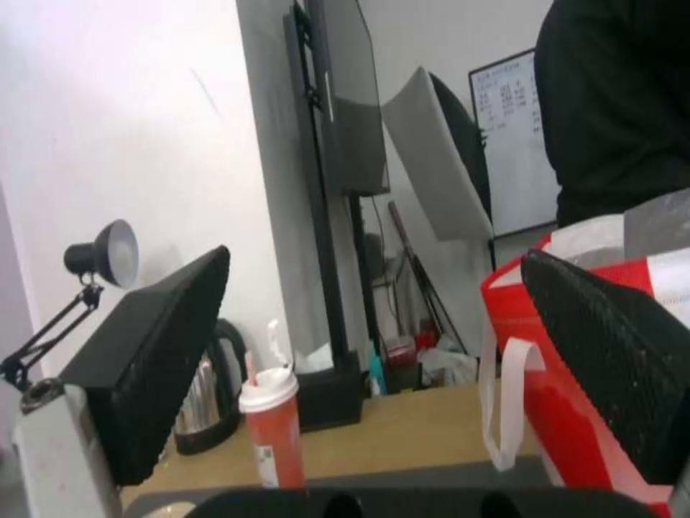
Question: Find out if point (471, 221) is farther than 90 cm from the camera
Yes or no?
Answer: yes

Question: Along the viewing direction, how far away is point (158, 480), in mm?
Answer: 762 mm

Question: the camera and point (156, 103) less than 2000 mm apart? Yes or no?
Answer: yes

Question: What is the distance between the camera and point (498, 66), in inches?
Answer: 98.4 in

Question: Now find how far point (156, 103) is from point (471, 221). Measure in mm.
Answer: 1457 mm

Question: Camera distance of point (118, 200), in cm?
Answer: 98.7 cm

